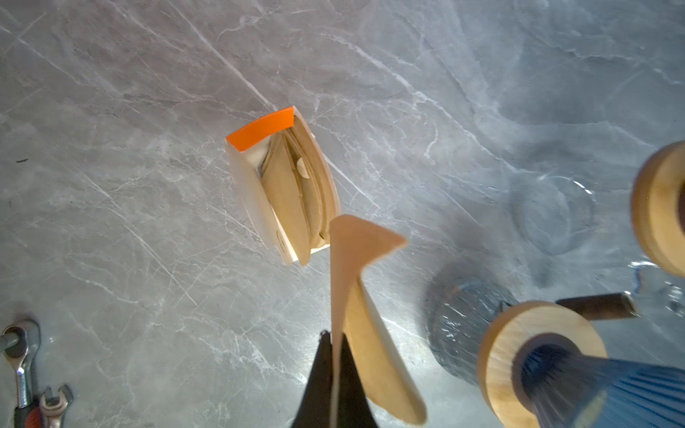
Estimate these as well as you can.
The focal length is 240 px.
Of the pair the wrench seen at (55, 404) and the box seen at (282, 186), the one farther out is the wrench.
